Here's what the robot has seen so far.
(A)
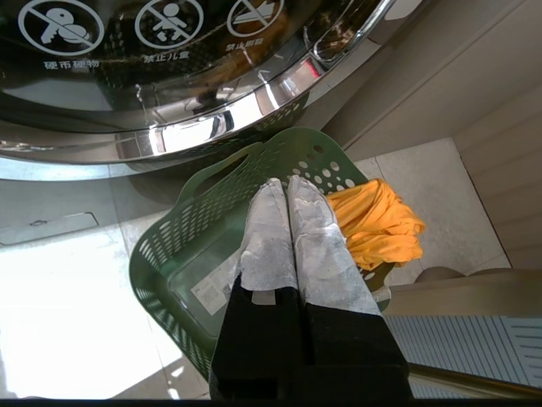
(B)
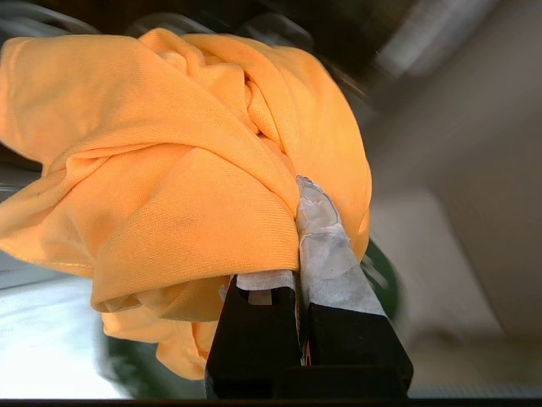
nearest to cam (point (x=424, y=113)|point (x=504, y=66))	Point (x=504, y=66).
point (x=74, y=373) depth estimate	60.2 cm.
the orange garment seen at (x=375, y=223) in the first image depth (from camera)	58.5 cm.
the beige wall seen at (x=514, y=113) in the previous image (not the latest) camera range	87.4 cm.
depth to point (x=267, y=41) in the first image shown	35.6 cm.
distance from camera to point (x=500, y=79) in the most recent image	44.2 cm.
